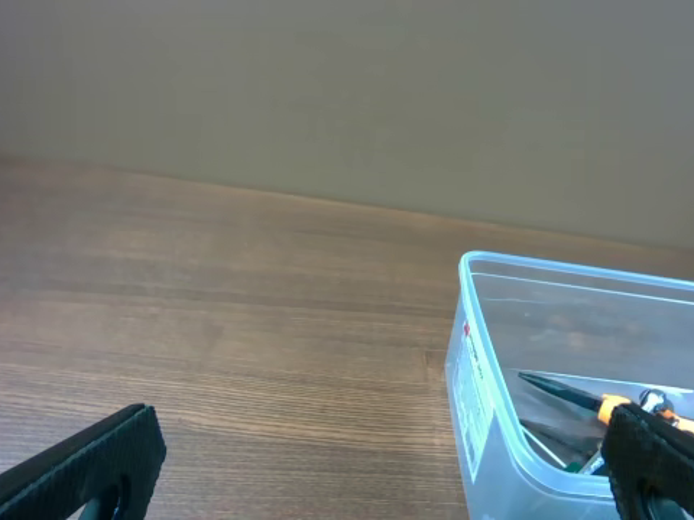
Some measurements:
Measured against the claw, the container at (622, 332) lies right.
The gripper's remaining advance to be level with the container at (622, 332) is twenty-three centimetres.
